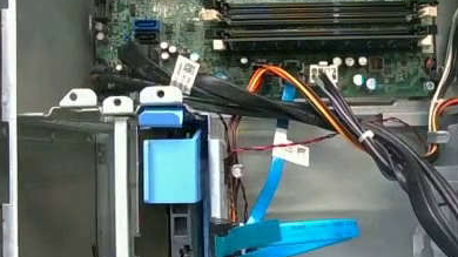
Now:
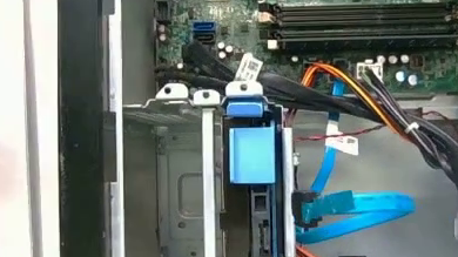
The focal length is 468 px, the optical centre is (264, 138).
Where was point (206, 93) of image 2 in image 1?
[117, 100]
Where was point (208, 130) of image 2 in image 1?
[121, 142]
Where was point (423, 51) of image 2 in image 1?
[382, 52]
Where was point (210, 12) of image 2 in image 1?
[154, 9]
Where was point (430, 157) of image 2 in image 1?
[385, 168]
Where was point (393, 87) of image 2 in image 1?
[351, 91]
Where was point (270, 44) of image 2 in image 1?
[216, 44]
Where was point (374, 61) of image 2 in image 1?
[329, 63]
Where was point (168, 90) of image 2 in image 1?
[74, 97]
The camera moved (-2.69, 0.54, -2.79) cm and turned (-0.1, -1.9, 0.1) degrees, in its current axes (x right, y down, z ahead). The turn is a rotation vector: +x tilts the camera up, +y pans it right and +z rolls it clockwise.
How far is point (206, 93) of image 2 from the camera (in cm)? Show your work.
Same point in image 1: (117, 100)
Lens distortion: small
Without the rotation = (117, 100) rotated by (0.1, 1.9, -0.1) degrees = (134, 100)
Shift in x = 134 - 206 = -72 px
Pixels from centre = 134 - 264 = -130 px
Depth = (focal length · move right - pixels from centre · move ahead) / shift = (468 · (-2.69) - (-130) · (-2.79)) / (-72) = (-1258.92 - 362.7) / (-72) = -1621.62 / (-72) = 22.5 cm
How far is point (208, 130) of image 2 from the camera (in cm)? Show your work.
Same point in image 1: (121, 142)
Lens distortion: small
Without the rotation = (121, 142) rotated by (0.1, 1.9, -0.1) degrees = (138, 141)
Shift in x = 138 - 208 = -70 px
Pixels from centre = 138 - 264 = -126 px
Depth = (focal length · move right - pixels from centre · move ahead) / shift = (468 · (-2.69) - (-126) · (-2.79)) / (-70) = (-1258.92 - 351.54) / (-70) = -1610.46 / (-70) = 23.0 cm
